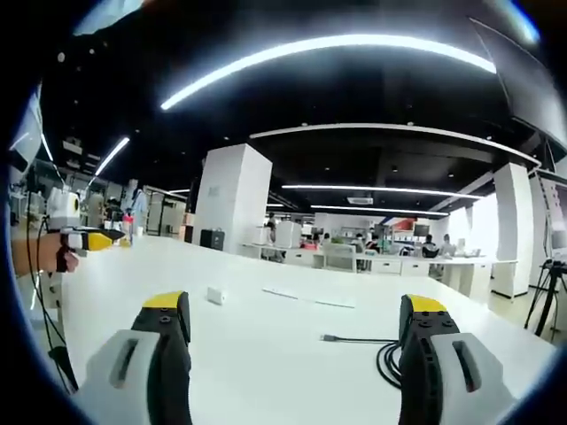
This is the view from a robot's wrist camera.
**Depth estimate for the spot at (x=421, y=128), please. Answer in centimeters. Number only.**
208.3

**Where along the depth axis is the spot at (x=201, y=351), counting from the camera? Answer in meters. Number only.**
0.192

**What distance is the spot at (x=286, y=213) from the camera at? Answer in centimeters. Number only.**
546.3

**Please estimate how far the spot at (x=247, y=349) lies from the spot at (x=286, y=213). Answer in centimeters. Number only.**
524.3

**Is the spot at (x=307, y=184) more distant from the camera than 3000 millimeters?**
Yes

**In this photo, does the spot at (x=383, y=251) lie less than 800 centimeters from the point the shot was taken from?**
Yes

